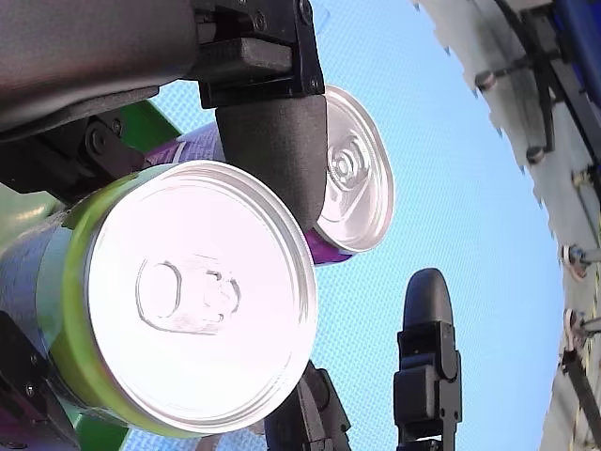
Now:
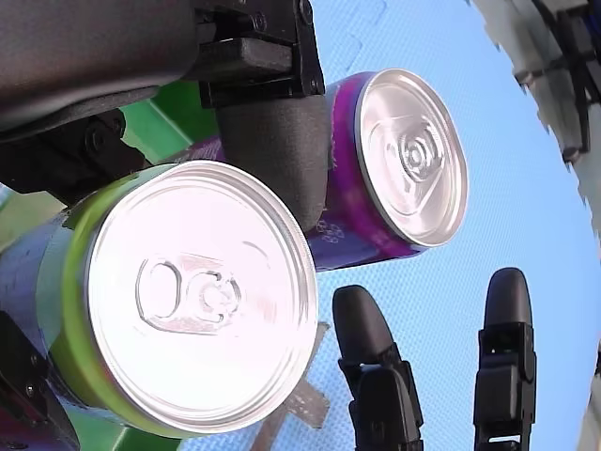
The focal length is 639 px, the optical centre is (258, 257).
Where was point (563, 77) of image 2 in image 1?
[527, 76]
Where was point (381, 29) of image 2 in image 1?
[330, 38]
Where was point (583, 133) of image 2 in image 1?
[547, 132]
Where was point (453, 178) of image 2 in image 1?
[379, 187]
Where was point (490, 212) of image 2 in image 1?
[440, 214]
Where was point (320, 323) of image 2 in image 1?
hidden
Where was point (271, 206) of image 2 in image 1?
moved
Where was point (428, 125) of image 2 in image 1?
[356, 138]
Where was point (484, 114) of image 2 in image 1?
[434, 118]
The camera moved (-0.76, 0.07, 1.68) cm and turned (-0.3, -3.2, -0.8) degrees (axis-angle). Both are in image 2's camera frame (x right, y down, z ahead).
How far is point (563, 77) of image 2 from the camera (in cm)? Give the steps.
Match in image 1: (527, 76)
Lens distortion: too large to triangulate
Depth by eye ≈ 196.2 cm
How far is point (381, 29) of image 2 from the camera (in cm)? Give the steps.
Match in image 1: (330, 38)
Lens distortion: too large to triangulate
Depth by eye ≈ 41.0 cm
